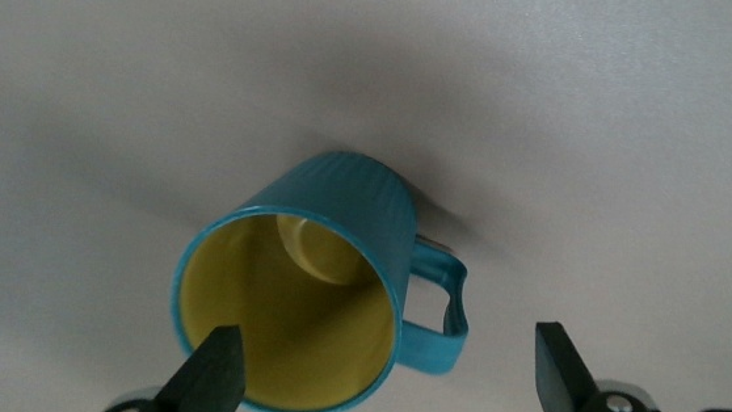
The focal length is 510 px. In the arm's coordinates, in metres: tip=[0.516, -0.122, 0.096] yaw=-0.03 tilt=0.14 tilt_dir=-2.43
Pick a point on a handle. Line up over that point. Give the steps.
Handle: at (429, 350)
Spot straight below the gripper: (393, 318)
Error right in the picture ≈ 0.011 m
Error up in the picture ≈ -0.027 m
Picture right, in the arm's axes = (cos(yaw), sin(yaw)) = (cos(-0.03), sin(-0.03)) = (1.000, -0.030)
Picture up, in the arm's axes = (-sin(yaw), cos(yaw)) = (0.030, 1.000)
Move = error right · picture right + error up · picture up = 0.011 · (1.000, -0.030) + (-0.027) · (0.030, 1.000) = (0.010, -0.027) m
Goal = tip + move = (0.516, -0.122) + (0.010, -0.027) = (0.526, -0.149) m
Distance to move = √(0.010² + (-0.027)²) = 0.029 m
Lined up already (within 0.02 m)? 0.029 ≥ 0.02, so no
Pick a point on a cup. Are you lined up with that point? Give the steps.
Cup: at (307, 265)
Spot straight below the gripper: (393, 318)
Error right in the picture ≈ -0.058 m
Error up in the picture ≈ -0.023 m (as if seen from straight overhead; perspective puts the point's pixel above the landing spot)
Picture right, in the arm's axes = (cos(yaw), sin(yaw)) = (cos(-0.03), sin(-0.03)) = (1.000, -0.030)
Picture up, in the arm's axes = (-sin(yaw), cos(yaw)) = (0.030, 1.000)
Move = error right · picture right + error up · picture up = -0.058 · (1.000, -0.030) + (-0.023) · (0.030, 1.000) = (-0.059, -0.021) m
Goal = tip + move = (0.516, -0.122) + (-0.059, -0.021) = (0.457, -0.143) m
Distance to move = √((-0.059)² + (-0.021)²) = 0.063 m
Lined up (within 0.02 m)? 0.063 ≥ 0.02, so no
